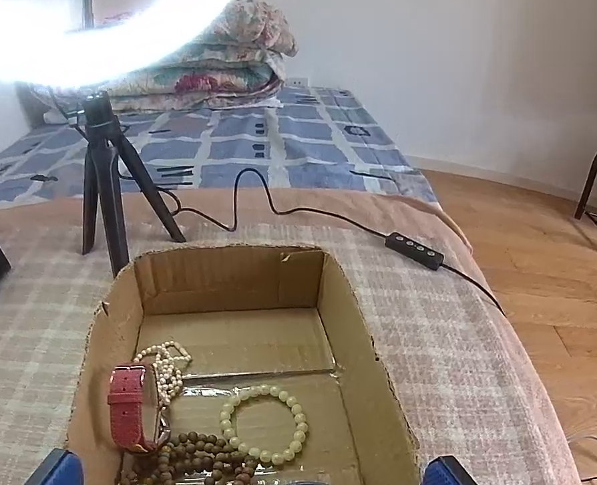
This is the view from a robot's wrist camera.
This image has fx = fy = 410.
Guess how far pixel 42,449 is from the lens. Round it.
22 centimeters
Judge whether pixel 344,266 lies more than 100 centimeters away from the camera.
nope
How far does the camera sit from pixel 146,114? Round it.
105 centimeters
